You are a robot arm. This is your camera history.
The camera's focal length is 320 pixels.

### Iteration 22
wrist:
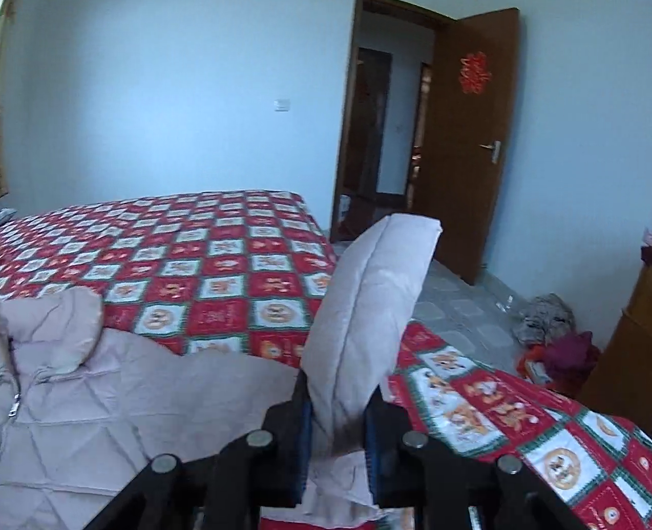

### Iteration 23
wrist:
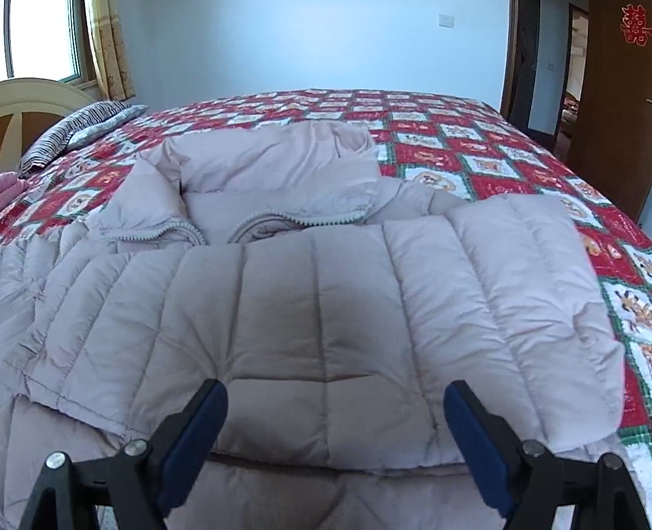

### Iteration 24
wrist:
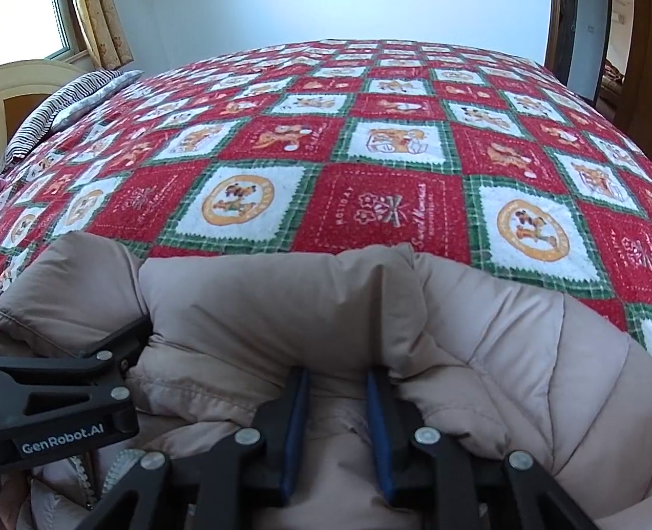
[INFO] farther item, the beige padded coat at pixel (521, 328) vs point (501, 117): point (501, 117)
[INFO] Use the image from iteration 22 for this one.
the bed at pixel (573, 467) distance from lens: 20.9 cm
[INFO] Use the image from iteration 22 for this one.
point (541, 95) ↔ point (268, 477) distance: 212.2 cm
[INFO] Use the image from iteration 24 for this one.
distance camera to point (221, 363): 11.0 cm
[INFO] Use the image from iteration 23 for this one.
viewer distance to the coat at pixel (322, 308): 15.8 cm
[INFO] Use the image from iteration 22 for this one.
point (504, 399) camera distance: 33.1 cm
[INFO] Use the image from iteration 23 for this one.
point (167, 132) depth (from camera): 70.9 cm
